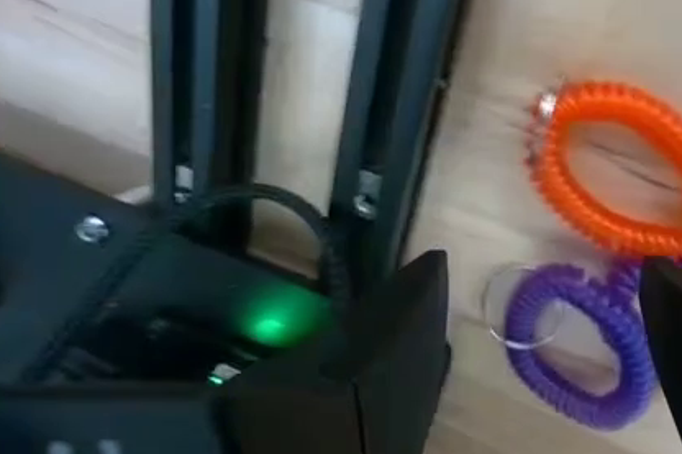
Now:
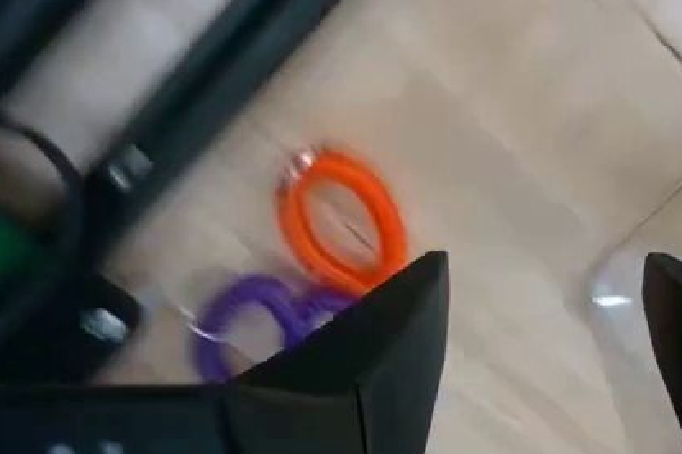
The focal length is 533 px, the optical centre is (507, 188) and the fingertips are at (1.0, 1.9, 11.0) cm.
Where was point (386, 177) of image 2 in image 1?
[660, 88]
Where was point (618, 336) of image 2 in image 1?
out of view
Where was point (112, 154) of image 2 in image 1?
[345, 182]
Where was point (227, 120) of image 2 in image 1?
[437, 96]
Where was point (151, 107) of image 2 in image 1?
[354, 114]
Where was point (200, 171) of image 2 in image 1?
[434, 166]
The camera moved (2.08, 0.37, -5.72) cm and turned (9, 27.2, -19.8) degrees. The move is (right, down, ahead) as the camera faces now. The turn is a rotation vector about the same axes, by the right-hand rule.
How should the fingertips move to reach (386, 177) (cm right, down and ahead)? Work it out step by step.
Same point in image 1: (660, 88)
Lens distortion: small
Corrected for the turn = (660, 88) rotated by (-9, -27.2, 19.8) degrees = (415, 187)
Shift in x = 415 - 386 = 29 px
Pixels from centre = 415 - 507 = -92 px
Depth = (focal length * move right - pixels from centre * move ahead) / shift = (533 * 2.08 - (-92) * (-5.72)) / 29 = (1108.64 - 526.24) / 29 = 582.4 / 29 = 20.1 cm
Right of the camera = (x - centre x) * depth / focal length = (386 - 507) * 20.1 / 533 = -4.6 cm
Down from the camera = (y - centre y) * depth / focal length = (177 - 188) * 20.1 / 533 = -0.4 cm
From the fingertips = (right, down, depth) - fingertips = (-4.6, -0.4, 20.1) - (1.0, 1.9, 11.0) = (-5.6, -2.3, 9.1) cm
Is that point where the fingertips would close? no
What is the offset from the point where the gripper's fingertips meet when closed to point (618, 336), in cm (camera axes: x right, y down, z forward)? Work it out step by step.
Same point in image 1: out of view, so can't triangulate
Depth by eye ~ 22.1 cm
Right of the camera = (x - centre x) * depth / focal length = (618 - 507) * 22.1 / 533 = 4.6 cm
Down from the camera = (y - centre y) * depth / focal length = (336 - 188) * 22.1 / 533 = 6.1 cm
From the fingertips = (right, down, depth) - fingertips = (4.6, 6.1, 22.1) - (1.0, 1.9, 11.0) = (3.6, 4.2, 11.1) cm
Is that point where the fingertips would close? no
